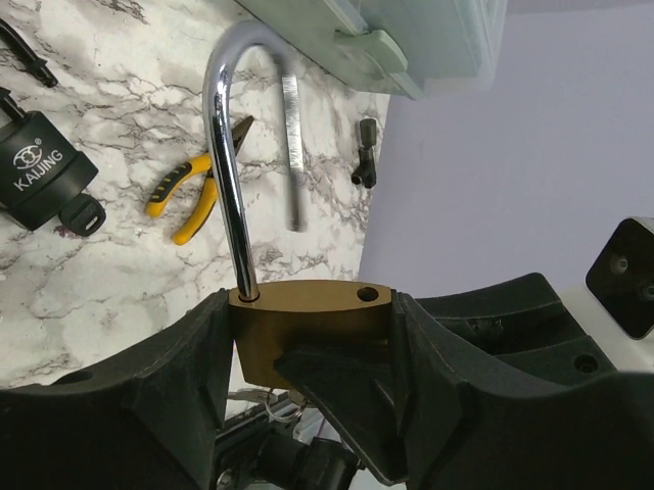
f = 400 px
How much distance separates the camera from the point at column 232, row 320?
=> about 4.3 inches
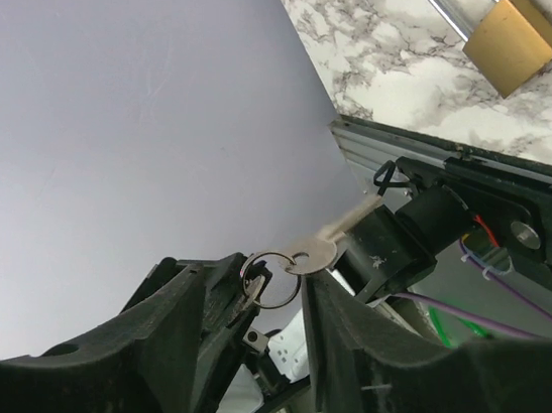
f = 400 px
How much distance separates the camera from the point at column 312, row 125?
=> about 25.7 inches
